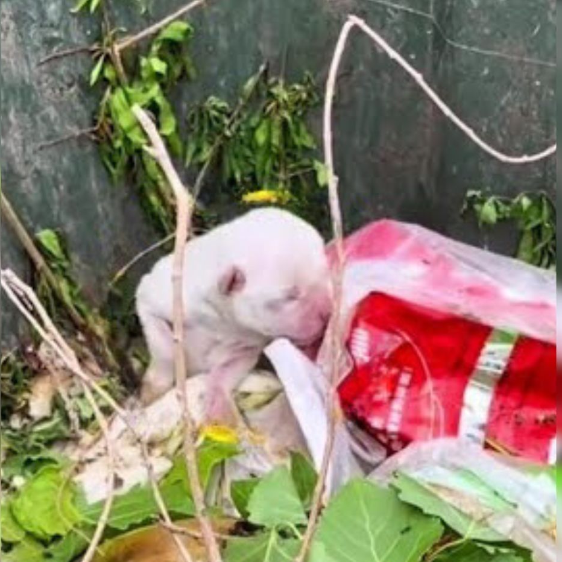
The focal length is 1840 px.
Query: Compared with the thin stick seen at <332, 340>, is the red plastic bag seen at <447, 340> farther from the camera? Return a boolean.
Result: true
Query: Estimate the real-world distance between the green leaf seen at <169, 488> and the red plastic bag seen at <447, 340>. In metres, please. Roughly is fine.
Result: 0.2
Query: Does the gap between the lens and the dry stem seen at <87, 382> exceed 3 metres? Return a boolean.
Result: false
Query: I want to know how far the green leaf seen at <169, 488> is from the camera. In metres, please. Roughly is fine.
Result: 1.2
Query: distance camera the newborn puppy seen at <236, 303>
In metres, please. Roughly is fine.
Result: 1.3
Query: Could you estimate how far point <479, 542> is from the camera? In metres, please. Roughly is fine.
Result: 1.1
